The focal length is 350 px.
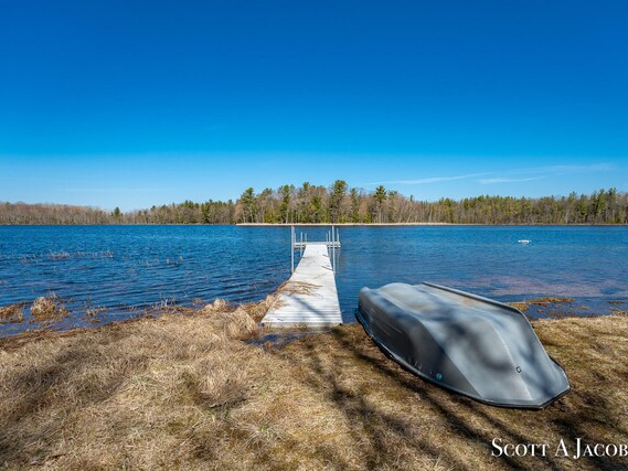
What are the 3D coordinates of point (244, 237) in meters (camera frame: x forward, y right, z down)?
(53.52, -10.75, 0.39)

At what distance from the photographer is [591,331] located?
722 cm

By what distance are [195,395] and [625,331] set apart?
8107 mm

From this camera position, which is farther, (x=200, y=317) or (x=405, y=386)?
(x=200, y=317)

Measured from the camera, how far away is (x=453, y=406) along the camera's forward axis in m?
4.26

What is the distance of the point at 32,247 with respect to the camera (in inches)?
1363

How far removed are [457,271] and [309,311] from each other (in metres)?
14.1

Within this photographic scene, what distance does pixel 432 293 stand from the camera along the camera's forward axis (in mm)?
7188

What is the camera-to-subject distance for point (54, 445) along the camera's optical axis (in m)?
3.13

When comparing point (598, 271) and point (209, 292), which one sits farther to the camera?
point (598, 271)

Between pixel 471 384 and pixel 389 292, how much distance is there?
11.6 feet

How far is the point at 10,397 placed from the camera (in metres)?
3.85

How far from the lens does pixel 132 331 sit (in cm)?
706

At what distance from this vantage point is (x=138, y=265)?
861 inches

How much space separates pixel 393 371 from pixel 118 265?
2130cm

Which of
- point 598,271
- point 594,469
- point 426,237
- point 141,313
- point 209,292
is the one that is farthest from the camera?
point 426,237

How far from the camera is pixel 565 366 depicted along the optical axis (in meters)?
5.51

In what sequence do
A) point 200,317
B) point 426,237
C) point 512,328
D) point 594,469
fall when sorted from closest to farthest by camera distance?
point 594,469, point 512,328, point 200,317, point 426,237

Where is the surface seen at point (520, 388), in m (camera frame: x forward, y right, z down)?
(4.28, 2.44, 1.83)

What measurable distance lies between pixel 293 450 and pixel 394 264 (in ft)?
69.6

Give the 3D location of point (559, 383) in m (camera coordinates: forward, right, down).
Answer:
(4.56, 3.08, 1.87)

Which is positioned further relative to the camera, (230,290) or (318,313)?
(230,290)

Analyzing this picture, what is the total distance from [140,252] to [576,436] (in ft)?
108
